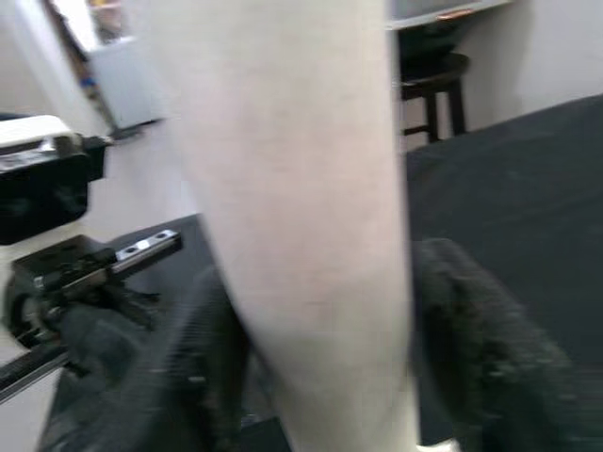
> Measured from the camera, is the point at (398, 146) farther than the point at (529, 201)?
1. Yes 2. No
2. No
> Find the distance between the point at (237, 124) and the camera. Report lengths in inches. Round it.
2 inches.
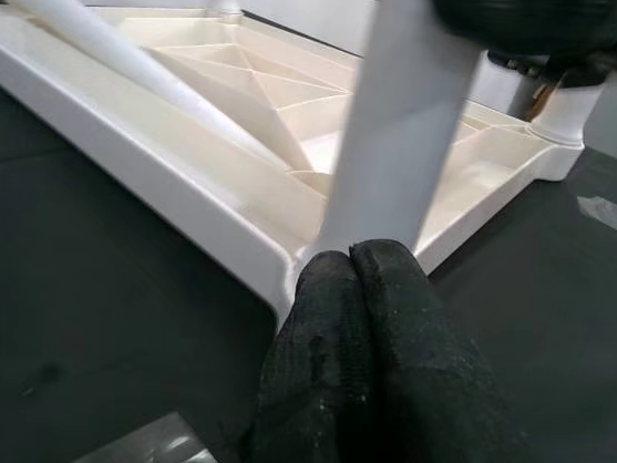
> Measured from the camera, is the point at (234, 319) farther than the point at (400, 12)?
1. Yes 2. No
1. Yes
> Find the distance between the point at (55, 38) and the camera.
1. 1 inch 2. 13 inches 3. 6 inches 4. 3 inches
2. 13 inches
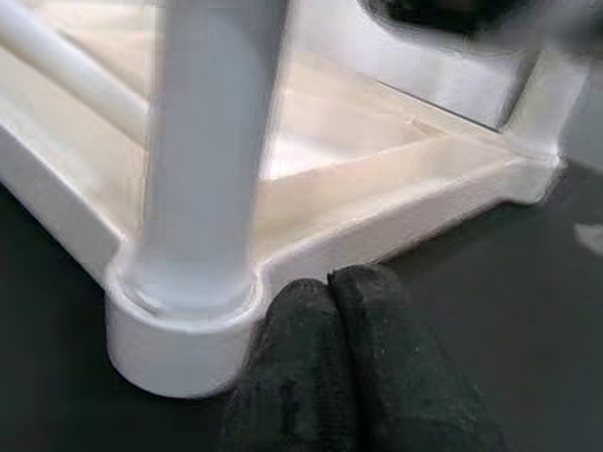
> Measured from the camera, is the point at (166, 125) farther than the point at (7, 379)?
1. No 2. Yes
1. No
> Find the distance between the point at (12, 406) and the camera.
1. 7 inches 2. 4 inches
1. 7 inches
